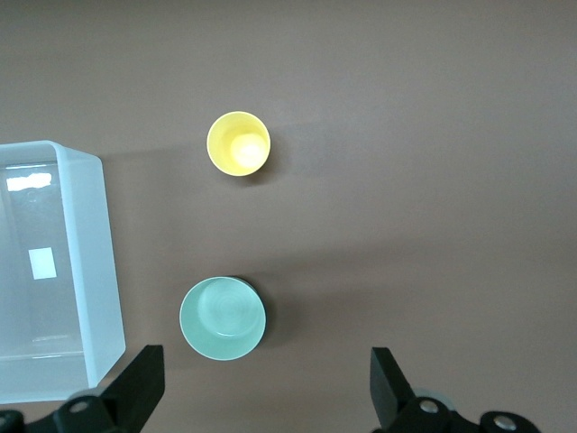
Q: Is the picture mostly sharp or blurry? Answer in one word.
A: Sharp
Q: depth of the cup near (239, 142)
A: 0.480 m.
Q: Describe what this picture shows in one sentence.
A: A yellow cup and a turquoise cup or bowl sit on a plain grey-brown surface beside a clear plastic bin, with black gripper fingers at the bottom edge.
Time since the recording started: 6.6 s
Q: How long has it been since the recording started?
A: 6.6 seconds
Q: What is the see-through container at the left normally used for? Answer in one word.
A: Storage
